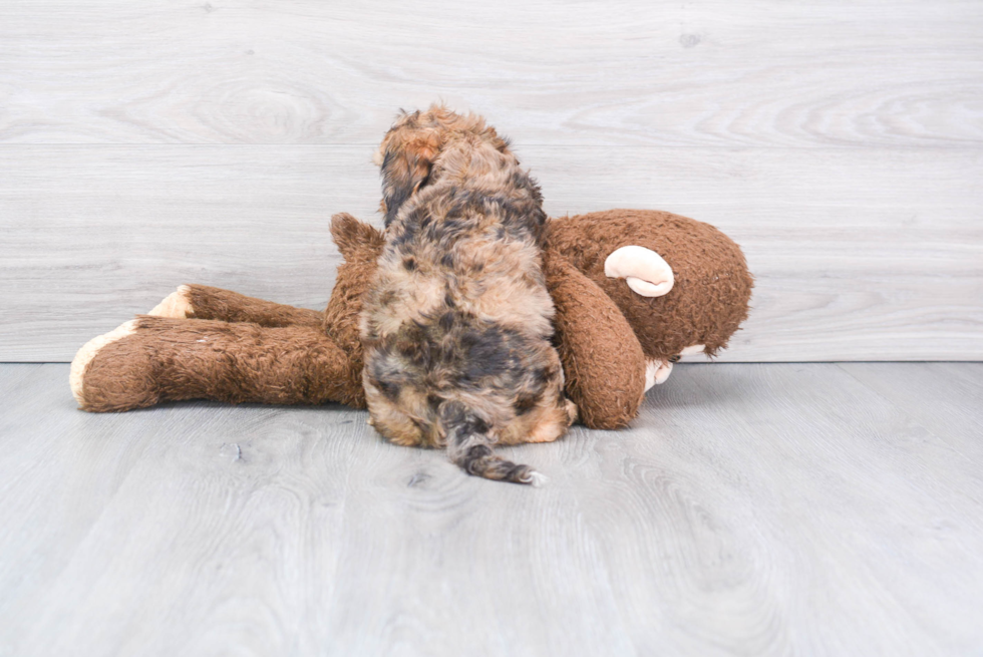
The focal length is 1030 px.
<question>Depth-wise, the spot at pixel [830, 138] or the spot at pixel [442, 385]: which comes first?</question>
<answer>Going with the spot at pixel [442, 385].</answer>
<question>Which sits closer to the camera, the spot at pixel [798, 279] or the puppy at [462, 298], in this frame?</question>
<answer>That would be the puppy at [462, 298].</answer>
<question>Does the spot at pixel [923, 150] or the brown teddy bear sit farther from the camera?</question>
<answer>The spot at pixel [923, 150], by depth.</answer>
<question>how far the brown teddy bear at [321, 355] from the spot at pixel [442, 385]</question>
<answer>About 140 mm, straight-line.</answer>
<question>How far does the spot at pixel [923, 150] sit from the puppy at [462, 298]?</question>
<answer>About 517 mm.</answer>
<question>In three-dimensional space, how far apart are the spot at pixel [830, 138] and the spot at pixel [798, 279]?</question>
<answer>approx 137 mm</answer>
